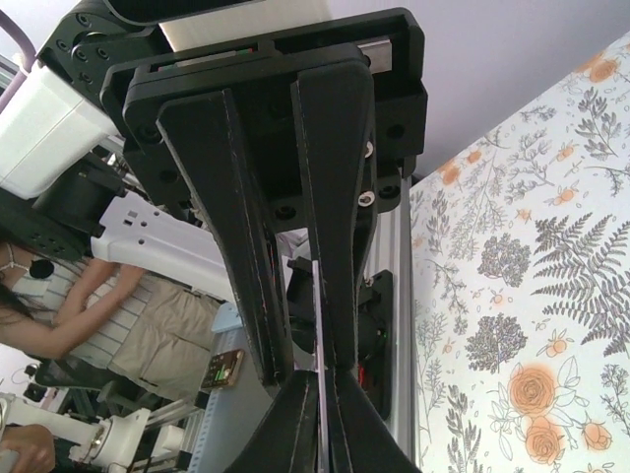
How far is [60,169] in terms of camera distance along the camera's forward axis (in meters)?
0.32

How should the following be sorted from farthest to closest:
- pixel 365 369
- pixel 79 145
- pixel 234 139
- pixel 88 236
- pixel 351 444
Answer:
pixel 365 369, pixel 88 236, pixel 79 145, pixel 234 139, pixel 351 444

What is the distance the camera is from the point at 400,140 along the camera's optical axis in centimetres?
15.6

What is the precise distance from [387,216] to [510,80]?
253 millimetres

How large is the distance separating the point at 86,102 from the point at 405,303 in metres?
0.41

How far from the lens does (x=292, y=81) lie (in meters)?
0.11

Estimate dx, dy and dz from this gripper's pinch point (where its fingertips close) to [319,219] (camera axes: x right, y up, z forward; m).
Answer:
(-0.002, 0.039, 0.007)

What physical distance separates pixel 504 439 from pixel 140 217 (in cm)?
37.6

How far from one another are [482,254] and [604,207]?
12.6 cm

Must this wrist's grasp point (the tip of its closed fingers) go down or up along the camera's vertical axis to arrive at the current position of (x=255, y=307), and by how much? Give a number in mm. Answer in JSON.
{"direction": "up", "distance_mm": 18}

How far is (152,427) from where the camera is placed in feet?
3.19

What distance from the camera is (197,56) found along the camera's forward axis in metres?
0.12

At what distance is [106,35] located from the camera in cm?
19.7

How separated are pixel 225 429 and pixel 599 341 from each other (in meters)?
0.61

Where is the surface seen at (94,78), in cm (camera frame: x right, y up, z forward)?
(-11.5, 8.2, 22.0)

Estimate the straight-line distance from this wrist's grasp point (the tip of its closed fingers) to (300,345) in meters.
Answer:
0.39

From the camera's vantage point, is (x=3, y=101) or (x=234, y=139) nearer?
(x=234, y=139)

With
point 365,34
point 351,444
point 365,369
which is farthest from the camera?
point 365,369

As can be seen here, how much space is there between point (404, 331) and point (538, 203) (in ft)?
0.69

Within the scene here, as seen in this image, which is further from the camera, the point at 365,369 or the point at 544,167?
the point at 365,369

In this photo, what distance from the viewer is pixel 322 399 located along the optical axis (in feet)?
0.25

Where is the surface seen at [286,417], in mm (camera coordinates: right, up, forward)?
(-5, -29, 68)

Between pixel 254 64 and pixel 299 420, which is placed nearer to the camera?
pixel 299 420

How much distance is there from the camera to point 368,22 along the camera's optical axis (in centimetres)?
12.7

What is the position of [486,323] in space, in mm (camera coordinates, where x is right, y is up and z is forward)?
(170, -86, 413)

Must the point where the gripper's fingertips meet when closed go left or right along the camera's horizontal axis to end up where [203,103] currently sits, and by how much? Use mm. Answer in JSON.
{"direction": "left", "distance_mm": 32}

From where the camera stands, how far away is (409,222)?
0.61m
